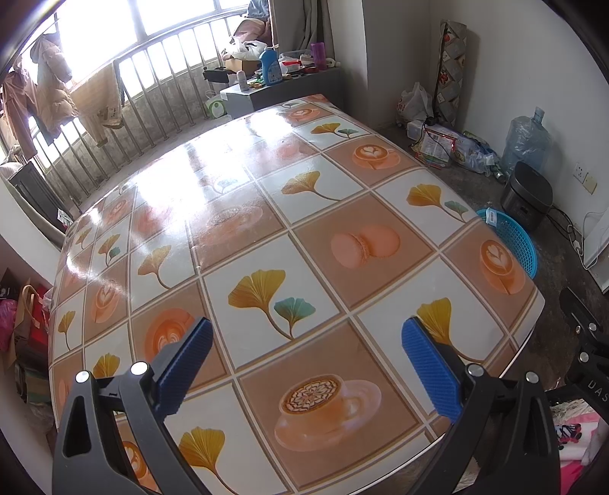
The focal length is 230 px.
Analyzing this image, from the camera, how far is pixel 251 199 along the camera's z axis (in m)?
0.256

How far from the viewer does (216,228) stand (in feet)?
0.785

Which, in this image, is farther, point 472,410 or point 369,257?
point 369,257

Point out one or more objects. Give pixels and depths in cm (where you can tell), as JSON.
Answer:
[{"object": "worktop", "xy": [267, 228], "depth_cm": 22.8}, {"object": "blue basket", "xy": [520, 238]}]

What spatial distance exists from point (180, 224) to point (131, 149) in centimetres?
229.2

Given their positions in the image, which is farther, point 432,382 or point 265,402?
point 265,402

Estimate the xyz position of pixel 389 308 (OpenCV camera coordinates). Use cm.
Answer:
(6.4, 4.0, 16.6)

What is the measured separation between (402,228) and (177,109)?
2387mm

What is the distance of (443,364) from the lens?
6.8cm

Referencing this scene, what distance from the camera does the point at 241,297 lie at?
190 mm

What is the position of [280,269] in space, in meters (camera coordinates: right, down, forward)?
(-0.021, 0.012, 0.200)

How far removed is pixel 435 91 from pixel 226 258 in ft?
5.216

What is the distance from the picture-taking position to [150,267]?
22.4 cm

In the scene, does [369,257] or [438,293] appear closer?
[438,293]

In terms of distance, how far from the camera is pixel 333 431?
0.124 metres

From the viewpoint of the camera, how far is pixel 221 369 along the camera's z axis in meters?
0.157

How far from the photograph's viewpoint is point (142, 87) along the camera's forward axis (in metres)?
1.293

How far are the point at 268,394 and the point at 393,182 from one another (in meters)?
0.241
